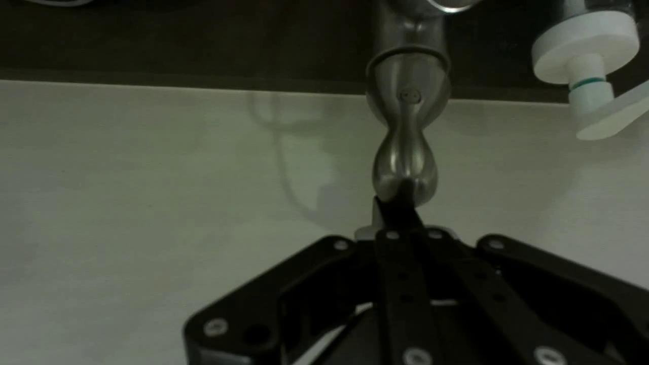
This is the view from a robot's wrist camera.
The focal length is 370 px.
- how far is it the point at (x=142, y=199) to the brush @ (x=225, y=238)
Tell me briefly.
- This image doesn't seem to have a brush in it.
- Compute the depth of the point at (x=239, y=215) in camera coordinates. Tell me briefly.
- About 0.338 m from the camera.
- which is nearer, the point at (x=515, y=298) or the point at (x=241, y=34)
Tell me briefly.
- The point at (x=515, y=298) is closest.
